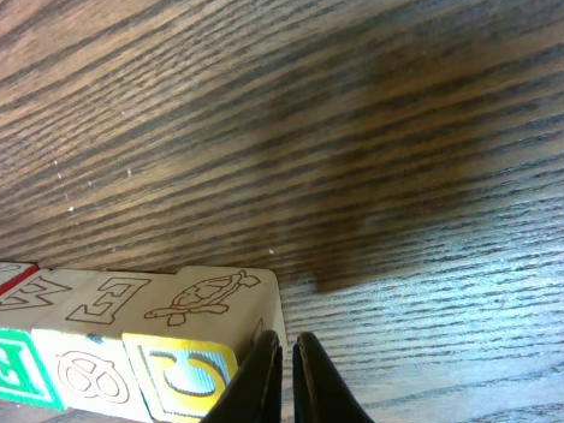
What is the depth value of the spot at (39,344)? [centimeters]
It's roughly 10.3 centimeters from the lens.
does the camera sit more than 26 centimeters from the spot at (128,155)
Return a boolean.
False
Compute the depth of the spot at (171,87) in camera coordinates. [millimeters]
That's 96 millimeters.
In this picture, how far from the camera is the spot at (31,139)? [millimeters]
Close to 116 millimeters.
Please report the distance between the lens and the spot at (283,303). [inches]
4.5 inches or so.
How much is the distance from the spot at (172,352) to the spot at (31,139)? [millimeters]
The distance is about 77 millimeters.
